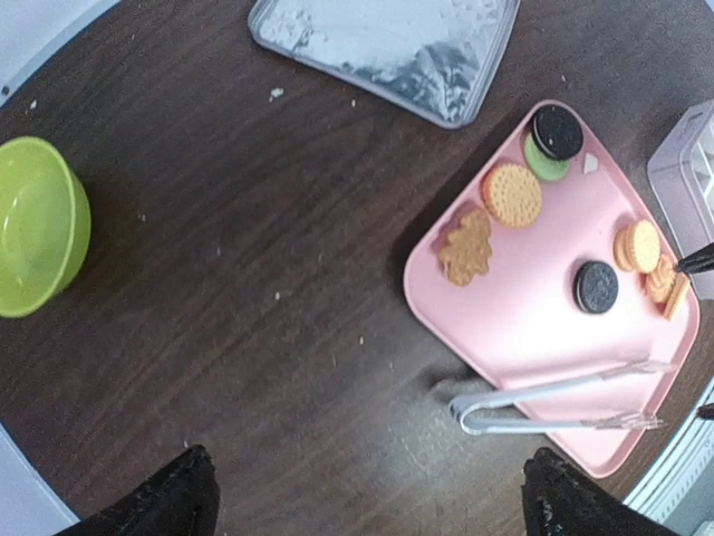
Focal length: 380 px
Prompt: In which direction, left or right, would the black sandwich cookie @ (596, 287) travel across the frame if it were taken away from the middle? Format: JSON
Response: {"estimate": "right"}

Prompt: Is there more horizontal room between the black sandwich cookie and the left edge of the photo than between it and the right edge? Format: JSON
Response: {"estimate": "yes"}

